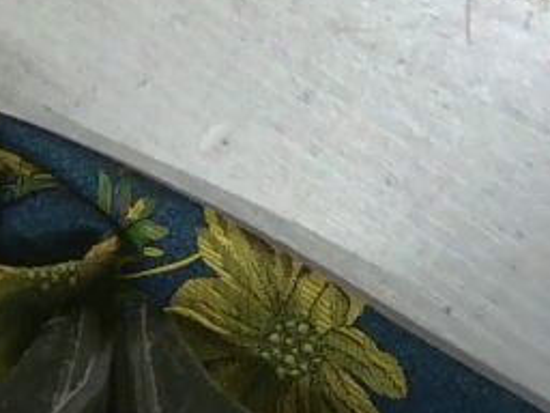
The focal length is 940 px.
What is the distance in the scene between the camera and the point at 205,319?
14.1 cm

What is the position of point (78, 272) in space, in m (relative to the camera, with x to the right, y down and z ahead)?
(-0.030, 0.010, 0.138)

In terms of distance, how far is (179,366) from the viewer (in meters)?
0.111

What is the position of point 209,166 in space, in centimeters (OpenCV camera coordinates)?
(-1.1, -0.6, 14.9)

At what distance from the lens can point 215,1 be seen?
14.8 centimetres

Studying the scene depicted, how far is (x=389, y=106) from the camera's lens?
0.138 m

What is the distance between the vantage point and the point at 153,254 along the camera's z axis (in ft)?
0.471

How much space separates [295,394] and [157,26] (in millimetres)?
62

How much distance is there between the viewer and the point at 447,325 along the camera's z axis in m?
0.136

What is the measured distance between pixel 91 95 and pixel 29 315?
1.67 inches

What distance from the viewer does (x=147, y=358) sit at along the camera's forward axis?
115 mm

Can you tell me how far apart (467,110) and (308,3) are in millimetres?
28

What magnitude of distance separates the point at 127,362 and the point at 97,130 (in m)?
0.051

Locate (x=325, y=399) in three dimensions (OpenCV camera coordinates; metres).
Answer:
(0.007, 0.027, 0.136)

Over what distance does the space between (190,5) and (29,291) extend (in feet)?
0.172

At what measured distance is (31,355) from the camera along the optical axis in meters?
0.112

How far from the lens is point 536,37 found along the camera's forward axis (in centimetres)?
13.0

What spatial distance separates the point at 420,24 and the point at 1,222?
69mm
